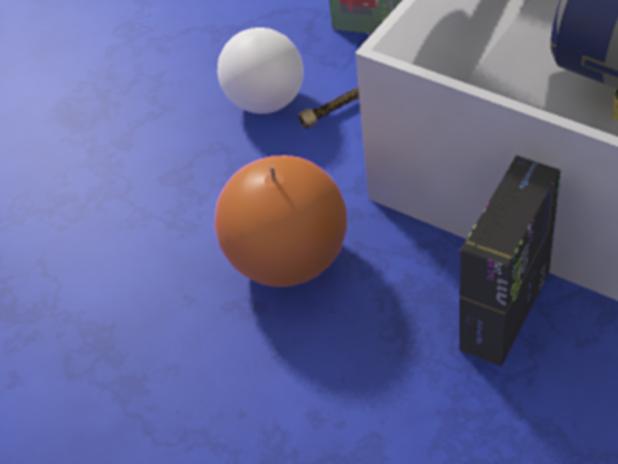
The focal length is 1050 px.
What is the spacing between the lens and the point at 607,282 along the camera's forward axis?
1.917 ft

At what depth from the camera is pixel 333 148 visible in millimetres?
691

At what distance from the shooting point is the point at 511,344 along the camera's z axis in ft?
1.884

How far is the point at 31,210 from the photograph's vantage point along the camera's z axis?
0.682m

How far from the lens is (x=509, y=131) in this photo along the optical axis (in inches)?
21.36

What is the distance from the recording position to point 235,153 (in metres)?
0.697

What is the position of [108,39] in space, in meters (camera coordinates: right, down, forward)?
(-0.146, -0.142, 0.786)

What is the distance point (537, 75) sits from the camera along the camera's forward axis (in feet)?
2.342

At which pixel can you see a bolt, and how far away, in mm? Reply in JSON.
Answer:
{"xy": [327, 108], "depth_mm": 704}

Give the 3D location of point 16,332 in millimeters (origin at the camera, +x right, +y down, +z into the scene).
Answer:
(-164, 56, 622)

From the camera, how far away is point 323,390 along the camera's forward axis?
22.63 inches
